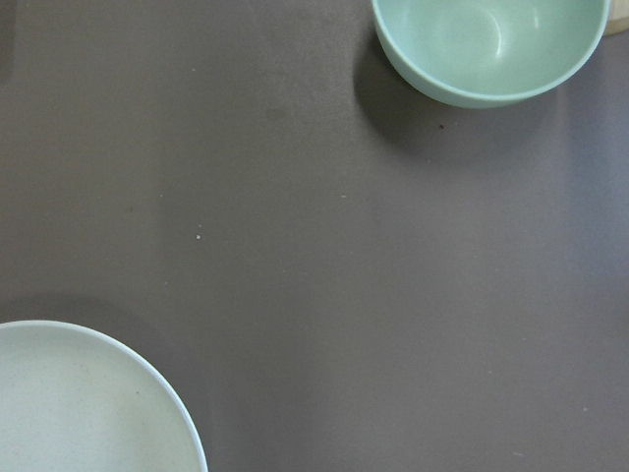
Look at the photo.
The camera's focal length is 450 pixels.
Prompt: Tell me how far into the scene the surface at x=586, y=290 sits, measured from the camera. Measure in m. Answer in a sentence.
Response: The depth of the surface at x=586, y=290 is 0.291 m.

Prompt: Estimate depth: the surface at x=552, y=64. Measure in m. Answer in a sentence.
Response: The surface at x=552, y=64 has a depth from the camera of 0.265 m.

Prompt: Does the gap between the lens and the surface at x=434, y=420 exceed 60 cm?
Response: Nope.

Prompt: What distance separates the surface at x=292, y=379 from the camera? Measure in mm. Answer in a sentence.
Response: The surface at x=292, y=379 appears at a camera distance of 283 mm.

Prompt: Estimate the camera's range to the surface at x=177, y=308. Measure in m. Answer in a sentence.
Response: The surface at x=177, y=308 is at a depth of 0.286 m.

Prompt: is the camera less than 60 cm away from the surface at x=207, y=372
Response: Yep.

